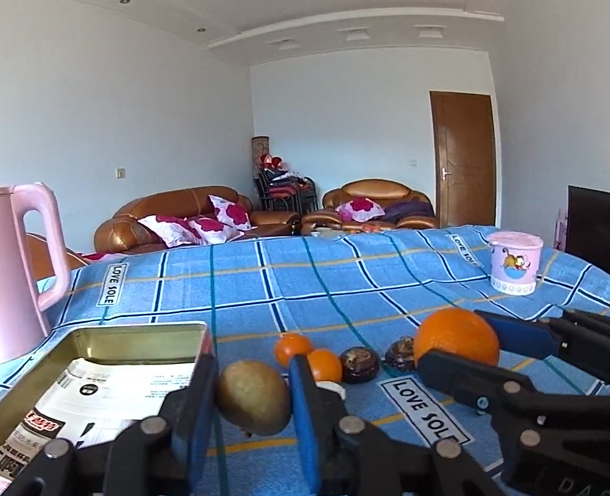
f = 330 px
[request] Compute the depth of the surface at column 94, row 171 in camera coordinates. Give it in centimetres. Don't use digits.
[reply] two hundred twenty centimetres
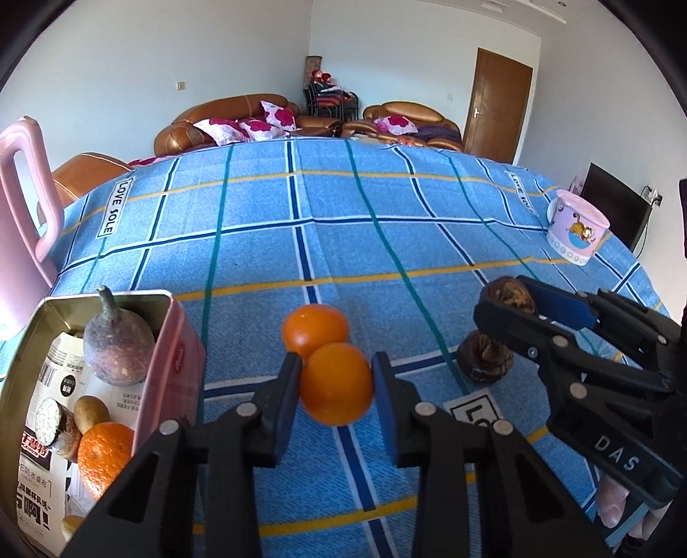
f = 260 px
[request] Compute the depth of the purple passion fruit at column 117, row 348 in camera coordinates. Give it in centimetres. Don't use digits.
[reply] ten centimetres
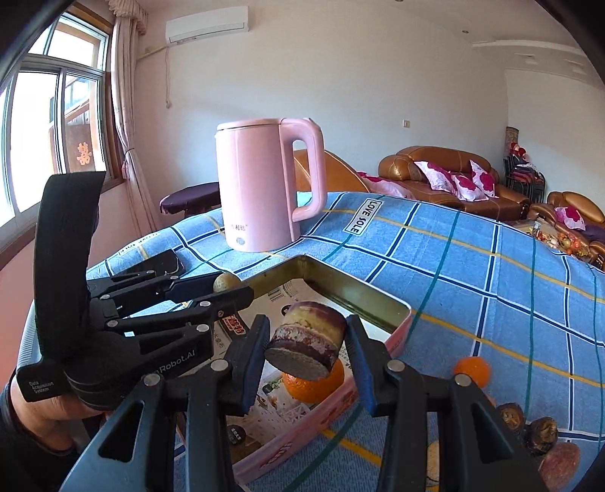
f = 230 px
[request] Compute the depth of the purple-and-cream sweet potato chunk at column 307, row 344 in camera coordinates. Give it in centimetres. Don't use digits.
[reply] nine centimetres
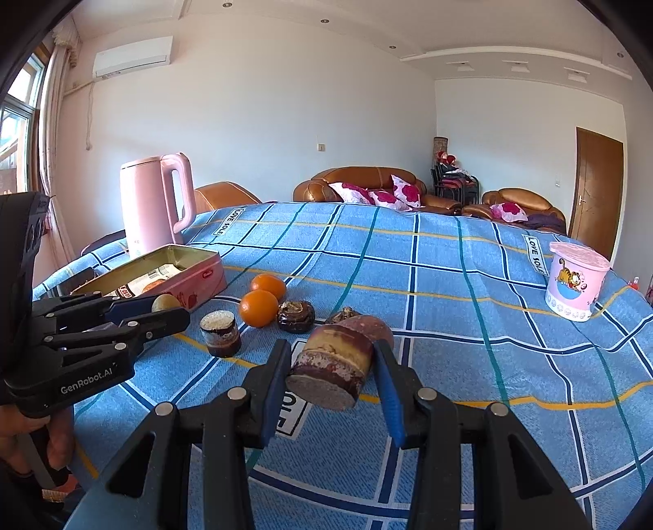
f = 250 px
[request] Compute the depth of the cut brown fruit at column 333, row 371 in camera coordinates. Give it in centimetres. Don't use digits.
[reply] nine centimetres
